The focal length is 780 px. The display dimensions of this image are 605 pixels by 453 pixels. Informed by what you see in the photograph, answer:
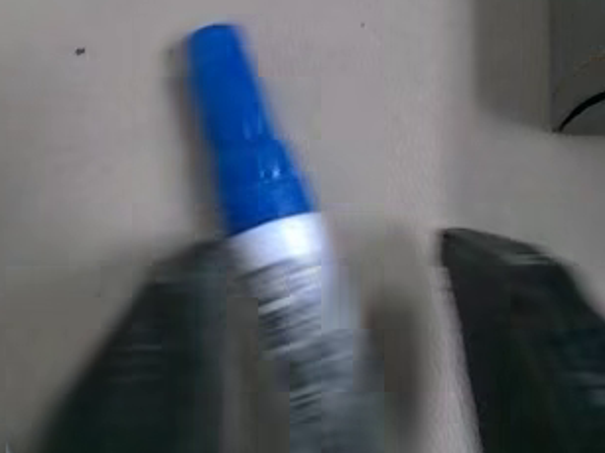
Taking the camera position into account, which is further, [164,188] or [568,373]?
[164,188]

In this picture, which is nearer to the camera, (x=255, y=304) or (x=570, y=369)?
(x=570, y=369)

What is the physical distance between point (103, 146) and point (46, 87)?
1.4 centimetres

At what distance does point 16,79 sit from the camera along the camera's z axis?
0.122 meters

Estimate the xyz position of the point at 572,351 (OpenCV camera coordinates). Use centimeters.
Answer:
(2.6, 1.2, 7.6)

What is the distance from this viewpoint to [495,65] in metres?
0.118

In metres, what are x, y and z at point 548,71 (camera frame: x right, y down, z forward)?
(0.037, -0.023, 0.118)

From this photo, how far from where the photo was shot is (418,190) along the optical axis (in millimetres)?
115

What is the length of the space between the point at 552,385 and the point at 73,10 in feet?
0.306

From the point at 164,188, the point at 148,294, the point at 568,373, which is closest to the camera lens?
the point at 568,373

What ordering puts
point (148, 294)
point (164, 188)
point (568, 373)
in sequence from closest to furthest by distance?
point (568, 373) < point (148, 294) < point (164, 188)

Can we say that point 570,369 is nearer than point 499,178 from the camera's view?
Yes

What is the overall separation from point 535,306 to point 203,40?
6.4 centimetres

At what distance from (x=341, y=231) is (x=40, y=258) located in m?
0.045

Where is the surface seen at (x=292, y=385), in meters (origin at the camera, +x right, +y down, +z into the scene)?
(-0.001, 0.021, 0.102)

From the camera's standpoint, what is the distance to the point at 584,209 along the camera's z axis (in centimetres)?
11.3

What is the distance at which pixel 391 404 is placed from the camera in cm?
10.7

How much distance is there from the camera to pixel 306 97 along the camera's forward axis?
0.388 feet

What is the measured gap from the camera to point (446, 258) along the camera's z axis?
10.7cm

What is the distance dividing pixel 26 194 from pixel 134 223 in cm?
1.8

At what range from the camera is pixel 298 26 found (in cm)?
12.1

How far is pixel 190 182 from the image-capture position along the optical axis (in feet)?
0.385

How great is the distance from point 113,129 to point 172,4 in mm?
23
